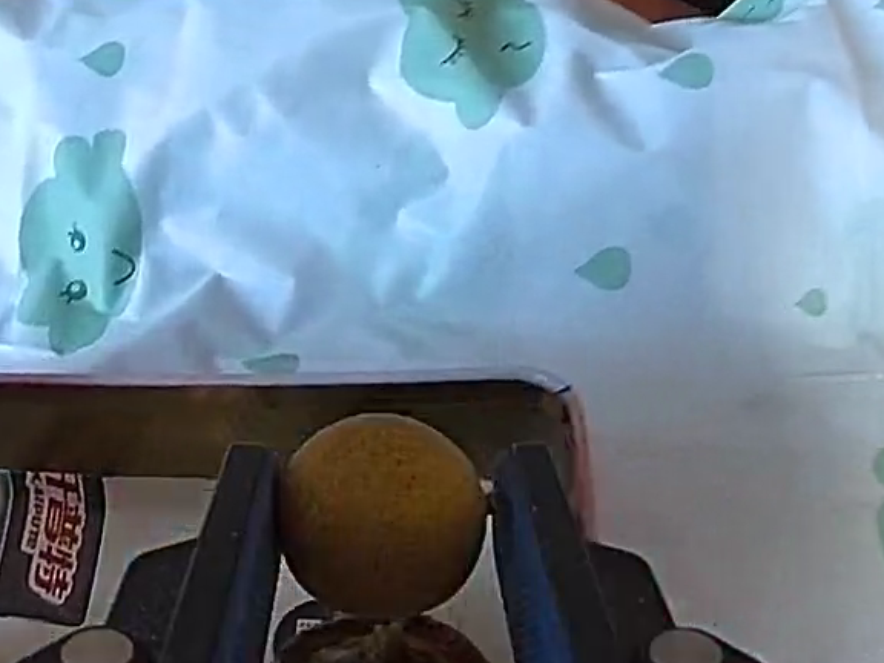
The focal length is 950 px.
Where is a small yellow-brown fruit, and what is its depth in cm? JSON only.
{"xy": [381, 519], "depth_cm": 10.9}
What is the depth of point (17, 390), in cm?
17.6
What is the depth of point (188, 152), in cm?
26.0
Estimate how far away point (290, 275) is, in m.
0.256
